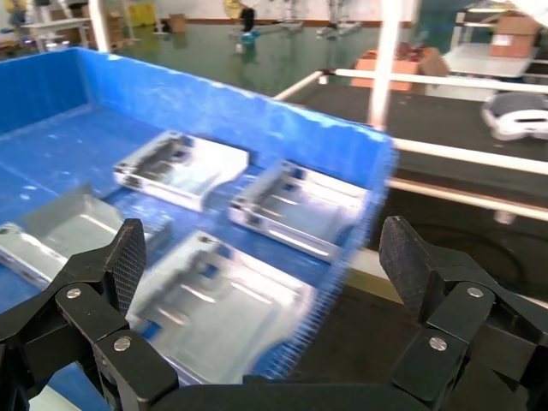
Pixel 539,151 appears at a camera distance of 43.9 in.
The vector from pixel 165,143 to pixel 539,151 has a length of 43.9 in.
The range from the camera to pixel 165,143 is 16.9 in.
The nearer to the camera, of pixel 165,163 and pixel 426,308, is pixel 426,308.
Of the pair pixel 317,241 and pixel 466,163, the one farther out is pixel 466,163.
